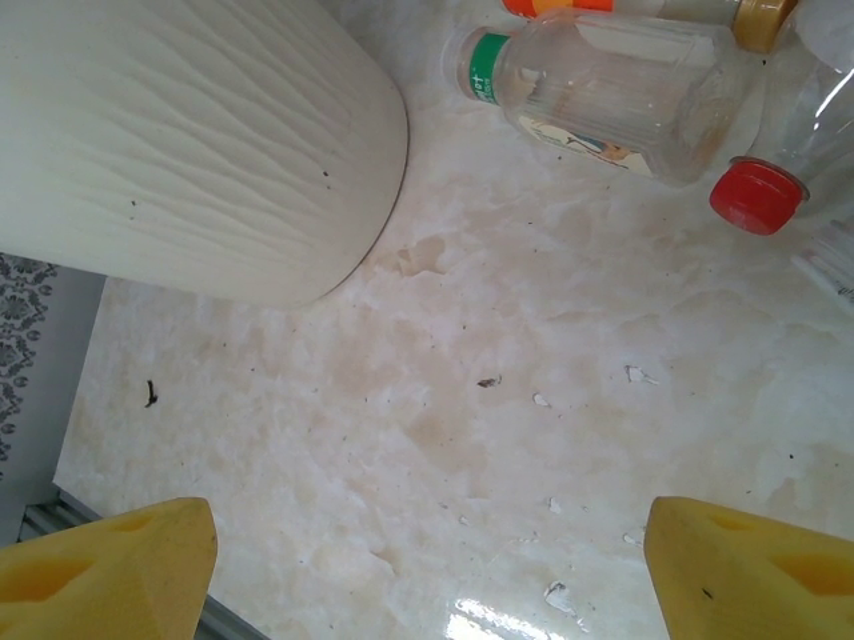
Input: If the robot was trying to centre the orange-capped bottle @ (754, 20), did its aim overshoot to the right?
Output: no
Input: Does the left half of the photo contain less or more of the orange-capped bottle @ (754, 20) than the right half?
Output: less
